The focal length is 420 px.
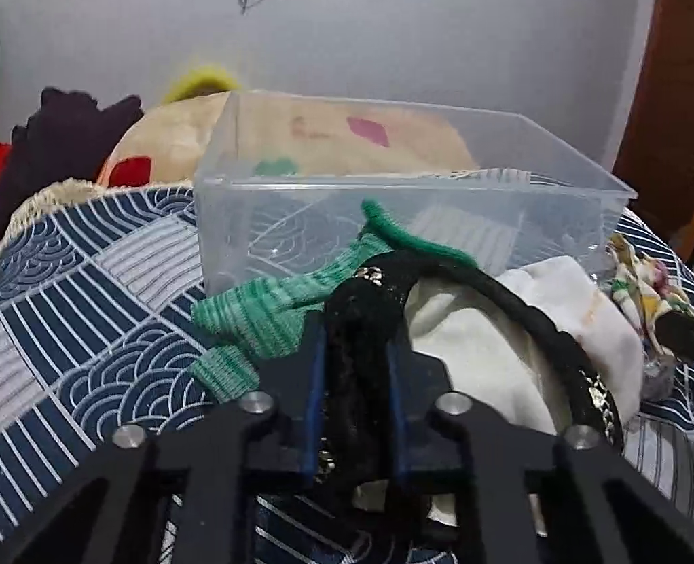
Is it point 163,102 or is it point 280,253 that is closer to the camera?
point 280,253

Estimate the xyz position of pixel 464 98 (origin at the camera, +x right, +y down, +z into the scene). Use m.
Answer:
(0.511, -0.784, 1.632)

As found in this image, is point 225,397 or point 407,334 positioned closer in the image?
point 407,334

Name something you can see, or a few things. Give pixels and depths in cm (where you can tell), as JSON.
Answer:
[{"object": "clear plastic bin", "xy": [398, 201]}, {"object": "black-and-white garment", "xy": [493, 350], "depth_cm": 13.2}, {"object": "green sock", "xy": [282, 316], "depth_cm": 14.6}]

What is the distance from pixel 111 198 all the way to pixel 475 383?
0.290 metres

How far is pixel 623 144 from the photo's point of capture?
1903mm

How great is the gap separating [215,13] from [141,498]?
5.103 ft

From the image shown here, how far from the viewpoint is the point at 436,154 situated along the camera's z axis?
0.352 m

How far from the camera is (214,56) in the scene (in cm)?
129.5

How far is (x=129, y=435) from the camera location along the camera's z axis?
6.9cm

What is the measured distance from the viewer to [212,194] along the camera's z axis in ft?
0.554

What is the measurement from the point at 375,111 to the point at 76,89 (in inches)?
58.08

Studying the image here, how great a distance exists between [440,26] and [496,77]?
0.370 meters

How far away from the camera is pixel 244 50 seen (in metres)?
1.309

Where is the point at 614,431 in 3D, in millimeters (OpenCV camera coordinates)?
(90, 55, 116)

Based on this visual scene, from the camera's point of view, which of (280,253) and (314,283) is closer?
(314,283)

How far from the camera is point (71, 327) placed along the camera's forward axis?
19.1 centimetres

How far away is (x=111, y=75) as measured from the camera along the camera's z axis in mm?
1218
